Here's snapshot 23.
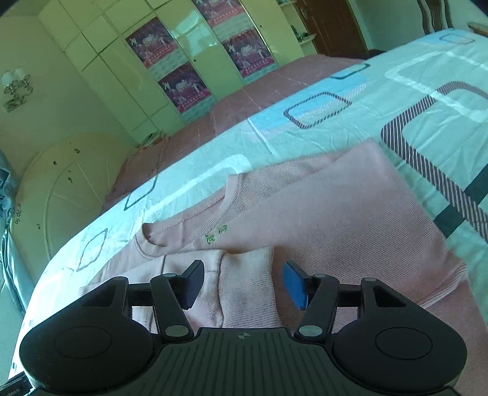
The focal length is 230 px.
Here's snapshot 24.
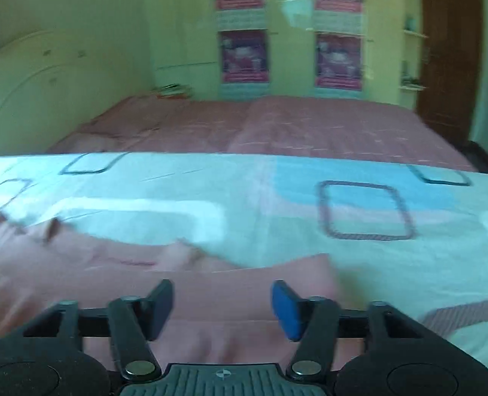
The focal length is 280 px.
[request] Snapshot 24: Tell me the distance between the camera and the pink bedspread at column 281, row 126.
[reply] 1.19 meters
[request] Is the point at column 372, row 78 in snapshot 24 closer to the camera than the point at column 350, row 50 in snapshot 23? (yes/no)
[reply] yes
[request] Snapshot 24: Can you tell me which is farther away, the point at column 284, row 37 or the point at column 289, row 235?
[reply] the point at column 284, row 37
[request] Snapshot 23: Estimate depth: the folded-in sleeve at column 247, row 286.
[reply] 0.20 meters
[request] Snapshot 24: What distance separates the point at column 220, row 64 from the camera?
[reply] 2.13 meters
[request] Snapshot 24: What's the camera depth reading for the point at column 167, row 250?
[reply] 0.25 meters
